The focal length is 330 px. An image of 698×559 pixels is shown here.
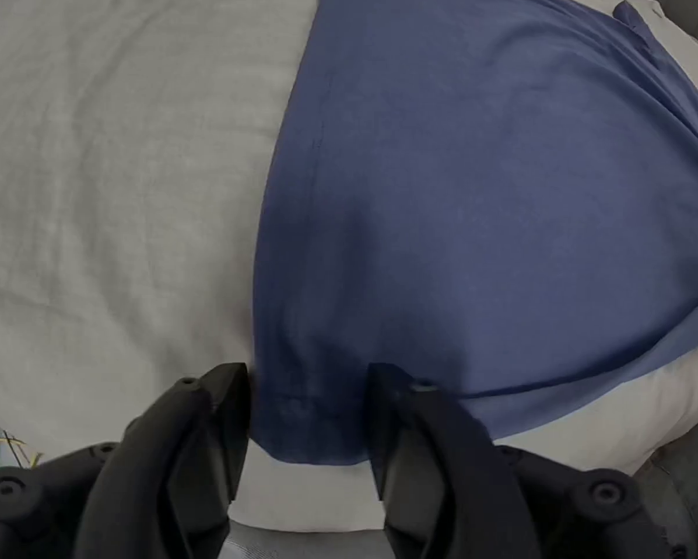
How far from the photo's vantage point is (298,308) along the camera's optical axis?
12.6 cm

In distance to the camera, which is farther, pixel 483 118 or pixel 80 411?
pixel 483 118

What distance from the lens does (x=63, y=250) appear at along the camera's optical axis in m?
0.12

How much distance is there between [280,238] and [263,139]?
0.182ft

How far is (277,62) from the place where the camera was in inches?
6.59

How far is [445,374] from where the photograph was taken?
5.15 inches

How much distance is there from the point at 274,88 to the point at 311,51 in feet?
0.15

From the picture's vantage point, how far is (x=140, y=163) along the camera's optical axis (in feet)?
0.44

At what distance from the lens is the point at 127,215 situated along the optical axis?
12.5 cm

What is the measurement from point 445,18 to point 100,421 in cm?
34.7

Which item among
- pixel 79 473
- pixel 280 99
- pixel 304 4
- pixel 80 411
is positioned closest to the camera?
pixel 79 473

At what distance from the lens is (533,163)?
0.17 metres

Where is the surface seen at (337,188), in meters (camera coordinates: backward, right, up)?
(-0.144, -0.005, 0.040)

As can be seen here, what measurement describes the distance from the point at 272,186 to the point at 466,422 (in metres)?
0.12

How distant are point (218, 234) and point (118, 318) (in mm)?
56

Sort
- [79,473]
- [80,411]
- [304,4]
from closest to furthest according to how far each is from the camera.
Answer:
[79,473] < [80,411] < [304,4]

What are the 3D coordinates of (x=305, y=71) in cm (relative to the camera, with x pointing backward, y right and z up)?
(-16.6, -2.3, 12.2)

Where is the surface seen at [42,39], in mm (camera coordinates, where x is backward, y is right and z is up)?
(-158, -292, 219)

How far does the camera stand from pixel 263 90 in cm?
15.9

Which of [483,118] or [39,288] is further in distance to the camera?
[483,118]

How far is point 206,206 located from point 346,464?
12.3cm

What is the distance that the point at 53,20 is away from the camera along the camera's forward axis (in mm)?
168

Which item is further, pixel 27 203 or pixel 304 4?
pixel 304 4
